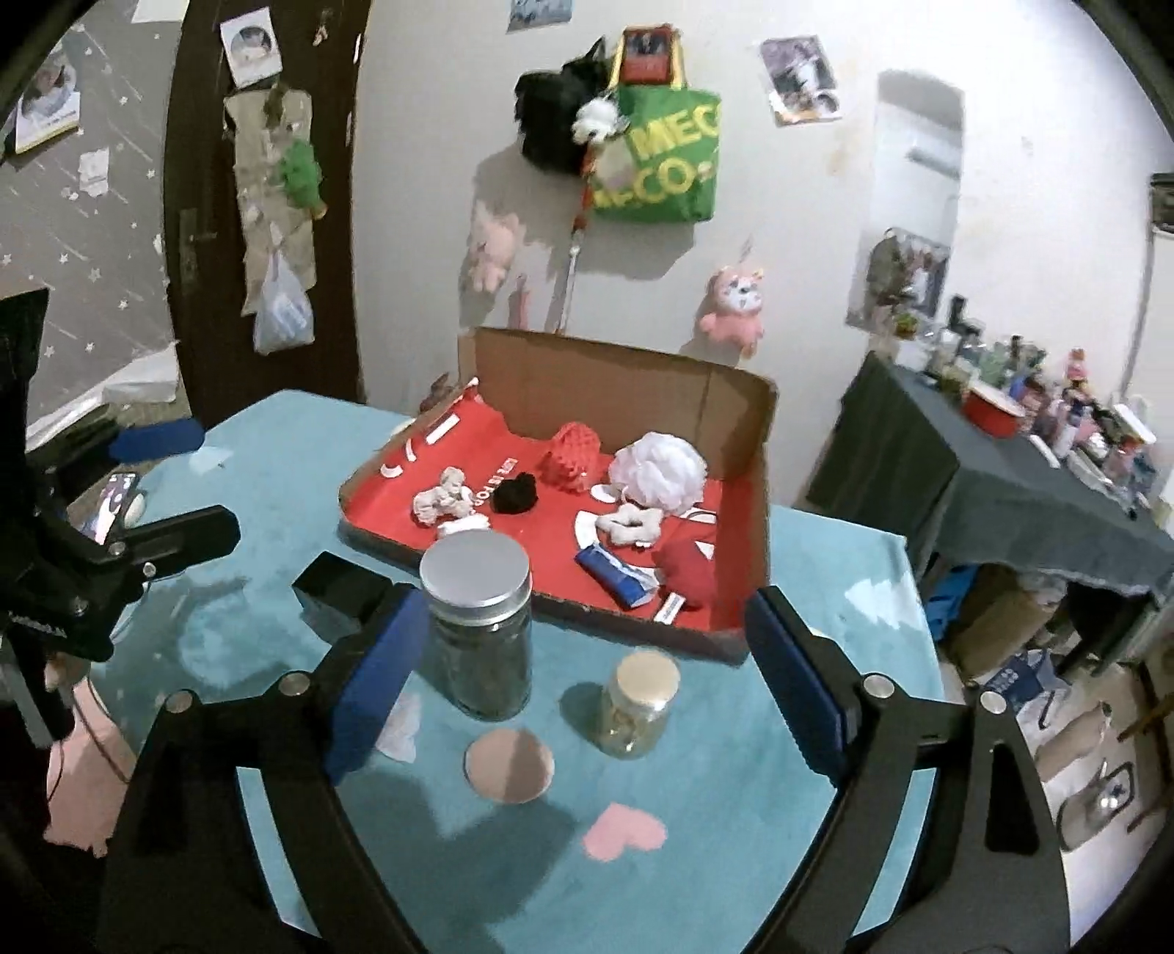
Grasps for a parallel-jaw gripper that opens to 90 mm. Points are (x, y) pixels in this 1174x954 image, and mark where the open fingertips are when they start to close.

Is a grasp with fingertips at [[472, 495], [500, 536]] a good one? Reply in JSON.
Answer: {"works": false, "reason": "misses"}

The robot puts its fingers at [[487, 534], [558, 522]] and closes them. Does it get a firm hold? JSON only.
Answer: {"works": false, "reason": "misses"}

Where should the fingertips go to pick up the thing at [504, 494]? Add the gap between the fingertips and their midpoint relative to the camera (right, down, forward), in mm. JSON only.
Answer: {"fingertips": [[481, 509], [547, 500]], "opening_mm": 68, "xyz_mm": [-68, 36, 445]}

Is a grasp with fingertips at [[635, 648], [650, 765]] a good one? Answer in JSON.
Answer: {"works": true}

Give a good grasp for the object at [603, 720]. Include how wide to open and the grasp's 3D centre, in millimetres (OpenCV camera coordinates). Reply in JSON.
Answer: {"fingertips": [[586, 688], [685, 718]], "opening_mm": 61, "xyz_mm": [30, 136, 236]}

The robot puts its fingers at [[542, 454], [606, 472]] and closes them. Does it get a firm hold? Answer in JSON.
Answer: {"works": true}

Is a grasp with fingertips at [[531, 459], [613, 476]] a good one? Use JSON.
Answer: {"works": true}

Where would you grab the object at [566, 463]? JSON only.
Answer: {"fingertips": [[540, 460], [607, 465]]}

